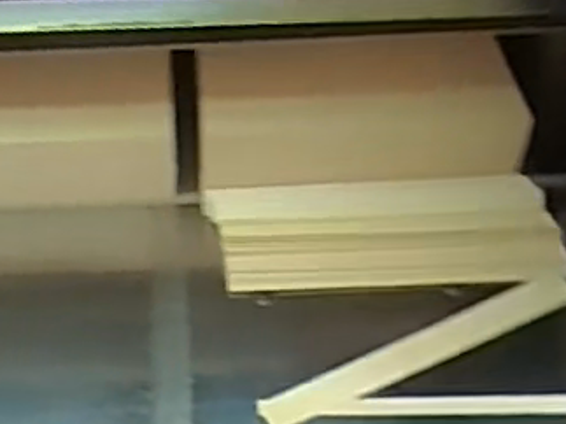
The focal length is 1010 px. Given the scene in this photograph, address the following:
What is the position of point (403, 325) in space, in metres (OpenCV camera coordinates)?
(0.072, 0.068, 0.615)

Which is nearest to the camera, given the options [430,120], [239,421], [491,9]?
[239,421]

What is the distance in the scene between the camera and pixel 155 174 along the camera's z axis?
678 millimetres

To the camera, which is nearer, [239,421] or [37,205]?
[239,421]

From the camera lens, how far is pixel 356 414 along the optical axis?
568mm

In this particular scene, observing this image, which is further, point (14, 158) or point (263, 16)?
point (14, 158)

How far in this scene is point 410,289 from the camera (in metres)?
0.635

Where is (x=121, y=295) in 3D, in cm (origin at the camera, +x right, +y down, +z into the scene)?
(-10.1, 5.2, 62.5)

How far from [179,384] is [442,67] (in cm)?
27.6

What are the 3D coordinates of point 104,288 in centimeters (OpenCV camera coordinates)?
(-11.2, 4.8, 62.9)

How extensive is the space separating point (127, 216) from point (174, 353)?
13.8 centimetres

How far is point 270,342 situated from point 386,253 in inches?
3.81

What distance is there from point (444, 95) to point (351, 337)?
0.181m

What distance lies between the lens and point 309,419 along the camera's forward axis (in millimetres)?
564

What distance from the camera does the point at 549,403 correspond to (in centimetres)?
57.7

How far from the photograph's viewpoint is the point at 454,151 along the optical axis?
2.248 ft

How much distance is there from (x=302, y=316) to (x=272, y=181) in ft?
0.341

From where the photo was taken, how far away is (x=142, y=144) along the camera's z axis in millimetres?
666

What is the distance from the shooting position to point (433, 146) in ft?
2.251

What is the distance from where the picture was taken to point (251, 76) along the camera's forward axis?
684mm

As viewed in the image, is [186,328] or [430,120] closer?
[186,328]

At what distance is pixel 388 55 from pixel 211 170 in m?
0.142

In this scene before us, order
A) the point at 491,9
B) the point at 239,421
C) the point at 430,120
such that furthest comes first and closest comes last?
the point at 430,120 → the point at 491,9 → the point at 239,421
